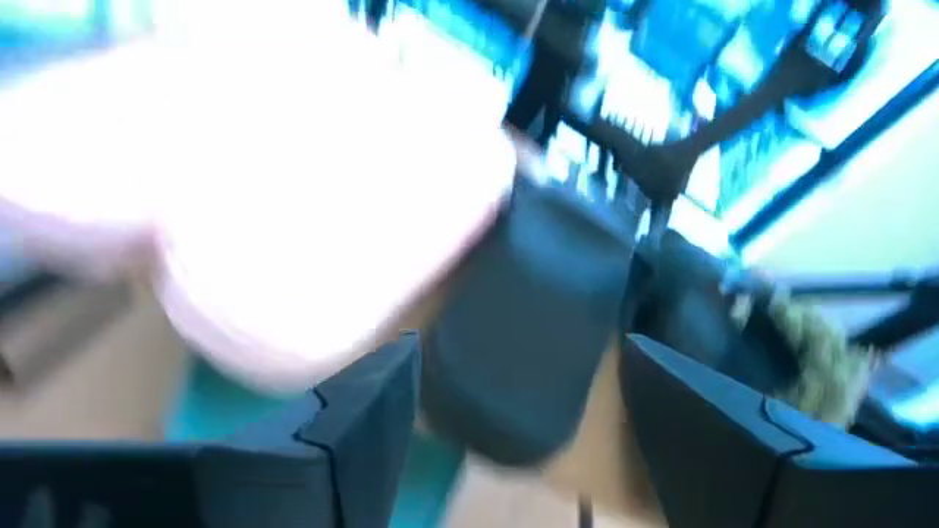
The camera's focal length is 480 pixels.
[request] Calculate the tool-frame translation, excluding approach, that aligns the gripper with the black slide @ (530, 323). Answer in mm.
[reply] 12 to the right and 29 down
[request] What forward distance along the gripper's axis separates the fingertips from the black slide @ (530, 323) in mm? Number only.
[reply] 72
